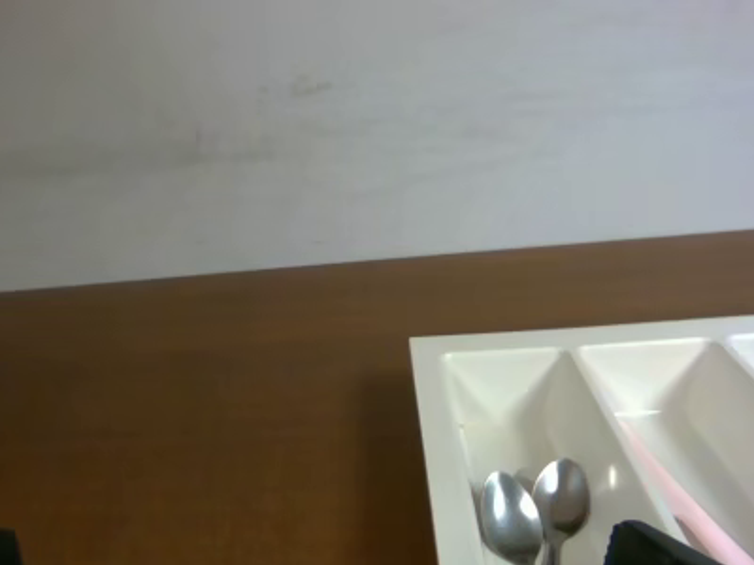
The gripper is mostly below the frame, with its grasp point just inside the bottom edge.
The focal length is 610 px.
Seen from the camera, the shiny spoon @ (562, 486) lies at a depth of 0.297 metres.
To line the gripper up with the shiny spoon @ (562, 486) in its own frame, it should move 0.119 metres right and 0.123 metres down.
